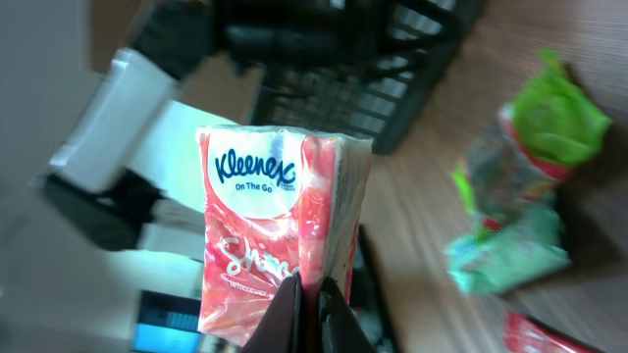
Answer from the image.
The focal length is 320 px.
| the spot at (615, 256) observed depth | 9 inches |
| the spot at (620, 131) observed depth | 10 inches |
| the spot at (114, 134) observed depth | 13 inches |
